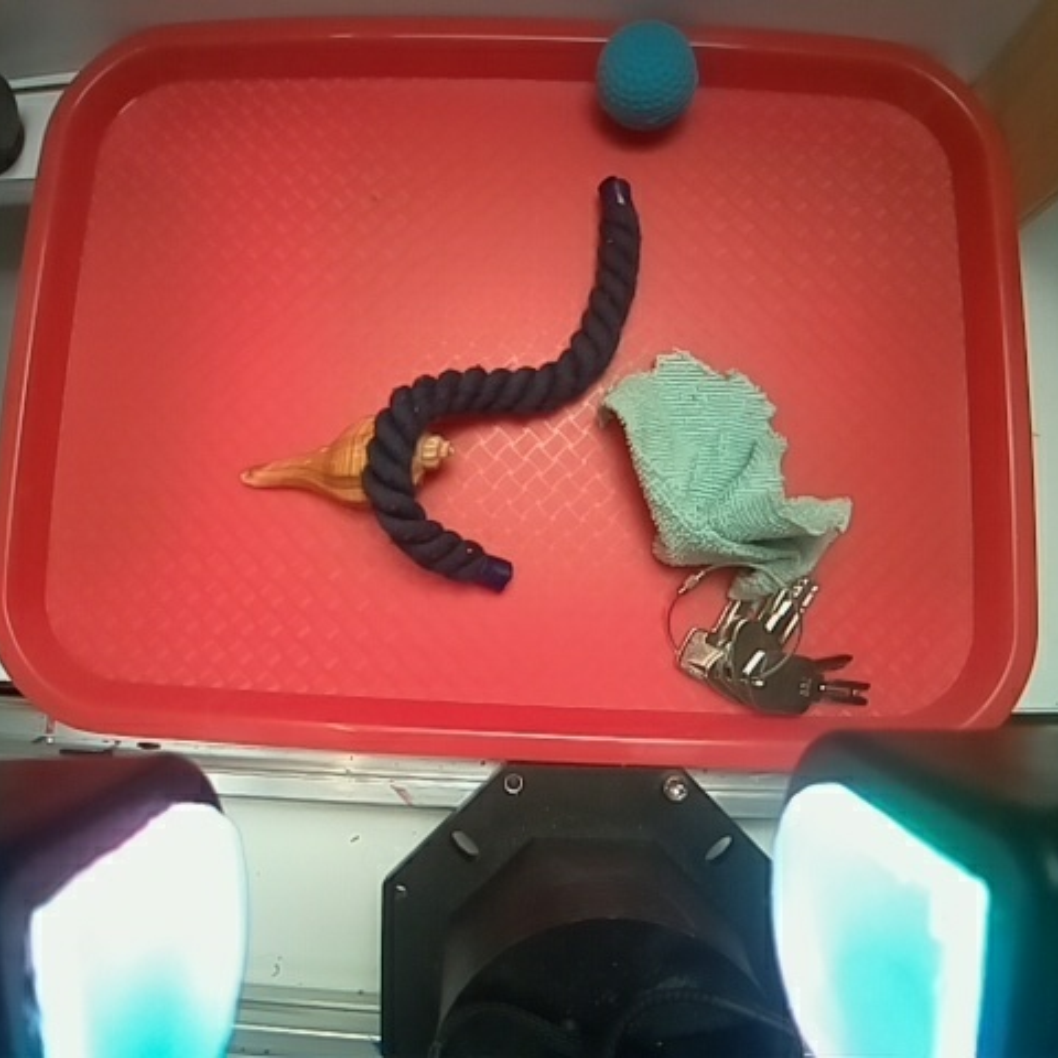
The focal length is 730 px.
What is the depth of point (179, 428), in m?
0.303
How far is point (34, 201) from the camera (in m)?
0.302
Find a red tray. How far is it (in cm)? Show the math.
Position in the image: (252, 177)
Edges: (10, 373), (1025, 411)
Apparent size = sqrt((1025 - 10)^2 + (411 - 373)^2) = 1016 px
Physical size ≈ 41.3 cm
Distance = focal length * physical size / apparent size = 730 * 41.3 / 1016 = 29.7 cm
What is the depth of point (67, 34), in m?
0.310
